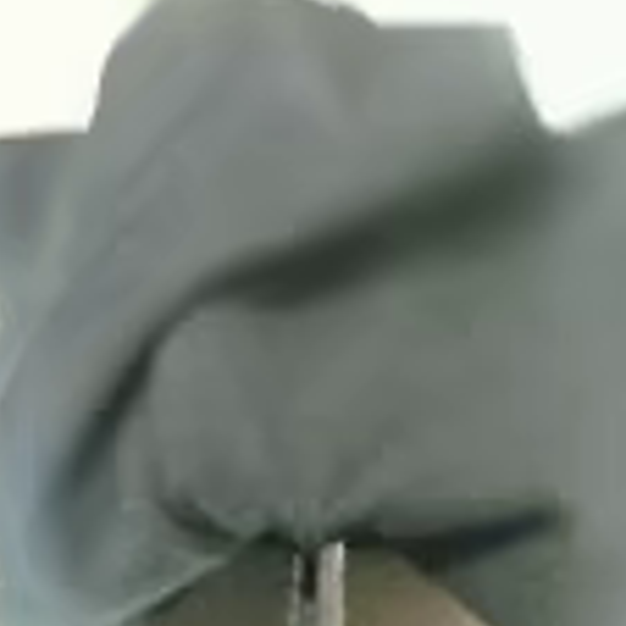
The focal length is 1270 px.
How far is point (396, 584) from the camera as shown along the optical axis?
163 mm

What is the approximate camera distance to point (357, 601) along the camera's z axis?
0.527ft

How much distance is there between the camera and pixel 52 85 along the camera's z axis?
1.314 feet

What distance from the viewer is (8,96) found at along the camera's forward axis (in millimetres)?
401

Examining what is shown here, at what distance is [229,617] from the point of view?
0.151m

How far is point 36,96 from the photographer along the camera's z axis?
0.400 m

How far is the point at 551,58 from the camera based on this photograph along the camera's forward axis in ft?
1.280
